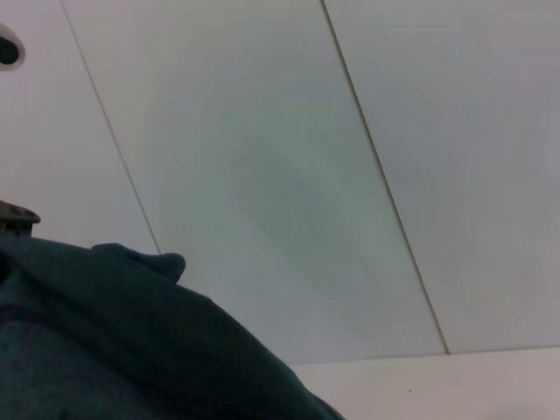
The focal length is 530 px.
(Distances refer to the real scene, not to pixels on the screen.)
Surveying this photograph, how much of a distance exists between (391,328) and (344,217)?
4.81 inches

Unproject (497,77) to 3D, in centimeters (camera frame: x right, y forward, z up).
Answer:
(16.7, 42.1, 10.6)

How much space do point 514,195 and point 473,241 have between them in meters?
0.05

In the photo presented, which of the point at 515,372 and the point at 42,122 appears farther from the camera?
the point at 42,122

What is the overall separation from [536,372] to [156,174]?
1.581 ft

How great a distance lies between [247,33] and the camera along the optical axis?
544mm

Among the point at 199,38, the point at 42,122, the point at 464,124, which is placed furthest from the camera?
the point at 42,122

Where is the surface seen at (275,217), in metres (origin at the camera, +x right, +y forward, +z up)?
(-0.012, 0.586, -0.006)

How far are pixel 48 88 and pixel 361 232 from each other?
0.53 metres

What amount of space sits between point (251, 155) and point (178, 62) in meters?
0.14

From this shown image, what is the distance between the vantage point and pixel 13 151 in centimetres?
89.4

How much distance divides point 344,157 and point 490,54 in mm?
158

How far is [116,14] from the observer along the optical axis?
64.6 centimetres

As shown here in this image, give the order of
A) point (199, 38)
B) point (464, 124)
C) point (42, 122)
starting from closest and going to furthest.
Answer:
point (464, 124) → point (199, 38) → point (42, 122)

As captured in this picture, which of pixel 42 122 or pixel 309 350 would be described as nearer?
pixel 309 350

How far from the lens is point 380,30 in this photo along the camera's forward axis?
0.47 meters

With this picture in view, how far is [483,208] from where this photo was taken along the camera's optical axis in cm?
45.3

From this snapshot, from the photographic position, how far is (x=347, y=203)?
1.730 feet

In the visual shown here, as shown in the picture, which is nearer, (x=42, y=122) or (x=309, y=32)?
(x=309, y=32)

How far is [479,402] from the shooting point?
0.44m

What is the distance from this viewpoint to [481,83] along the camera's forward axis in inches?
16.86

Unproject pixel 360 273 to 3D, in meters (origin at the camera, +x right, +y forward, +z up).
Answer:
(0.077, 0.540, -0.063)

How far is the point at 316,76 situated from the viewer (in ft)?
1.68
